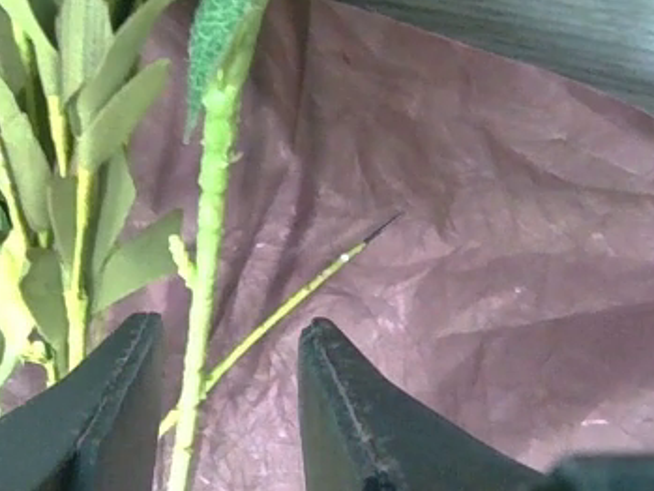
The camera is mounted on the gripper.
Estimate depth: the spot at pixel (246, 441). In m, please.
0.225 m.
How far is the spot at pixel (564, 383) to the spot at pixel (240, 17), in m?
0.107 m.
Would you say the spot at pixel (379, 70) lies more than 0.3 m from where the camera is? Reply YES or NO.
NO.
